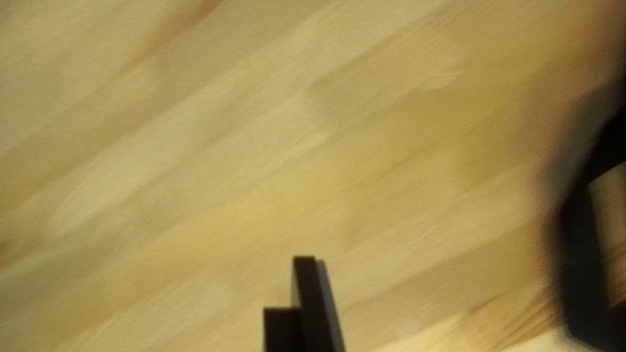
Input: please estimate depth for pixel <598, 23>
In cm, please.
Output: ~30.9 centimeters.
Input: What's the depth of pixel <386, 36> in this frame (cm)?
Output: ~31.9 centimeters.
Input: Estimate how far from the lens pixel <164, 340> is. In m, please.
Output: ~0.356 meters.
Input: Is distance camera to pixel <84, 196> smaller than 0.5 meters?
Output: Yes.
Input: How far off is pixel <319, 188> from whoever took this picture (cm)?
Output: ~33.3 centimeters.
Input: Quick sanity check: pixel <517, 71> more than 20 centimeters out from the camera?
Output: Yes.
